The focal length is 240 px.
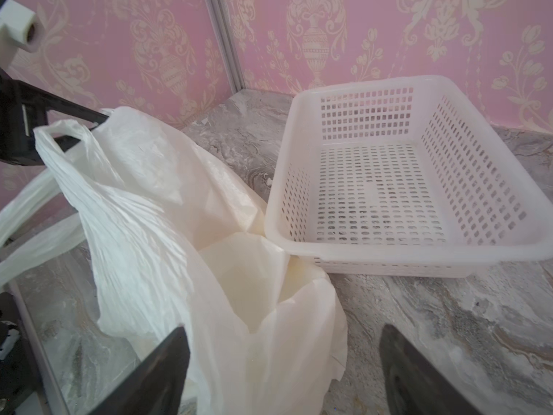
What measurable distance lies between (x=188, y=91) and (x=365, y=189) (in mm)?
630

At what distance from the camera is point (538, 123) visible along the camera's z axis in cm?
43.9

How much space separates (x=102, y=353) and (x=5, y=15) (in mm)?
351

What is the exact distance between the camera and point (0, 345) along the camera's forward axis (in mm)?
329

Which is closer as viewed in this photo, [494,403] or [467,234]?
[494,403]

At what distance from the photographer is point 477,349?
24.4cm

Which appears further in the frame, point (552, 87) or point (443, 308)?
point (552, 87)

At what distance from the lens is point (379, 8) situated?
484 millimetres

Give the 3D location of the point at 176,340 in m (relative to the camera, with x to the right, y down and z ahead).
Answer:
(-0.035, 0.044, 0.088)

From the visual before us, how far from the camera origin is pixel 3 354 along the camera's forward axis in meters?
0.328

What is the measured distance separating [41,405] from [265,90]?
0.815 metres

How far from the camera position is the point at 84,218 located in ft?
0.616

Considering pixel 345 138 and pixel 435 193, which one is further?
pixel 345 138

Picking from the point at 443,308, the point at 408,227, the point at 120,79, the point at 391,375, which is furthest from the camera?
the point at 120,79

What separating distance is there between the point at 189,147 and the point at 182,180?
0.136ft

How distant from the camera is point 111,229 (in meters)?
0.181

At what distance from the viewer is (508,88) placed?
435mm

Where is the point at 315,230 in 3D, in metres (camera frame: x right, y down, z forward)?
(0.059, 0.032, 0.371)

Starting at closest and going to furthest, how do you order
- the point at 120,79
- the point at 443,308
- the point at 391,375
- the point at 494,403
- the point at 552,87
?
1. the point at 391,375
2. the point at 494,403
3. the point at 443,308
4. the point at 552,87
5. the point at 120,79

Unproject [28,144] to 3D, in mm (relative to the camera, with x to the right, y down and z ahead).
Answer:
(-230, -56, 231)

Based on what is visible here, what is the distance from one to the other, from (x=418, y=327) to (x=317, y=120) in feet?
1.203

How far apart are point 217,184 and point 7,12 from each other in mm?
240

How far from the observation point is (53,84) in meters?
0.524
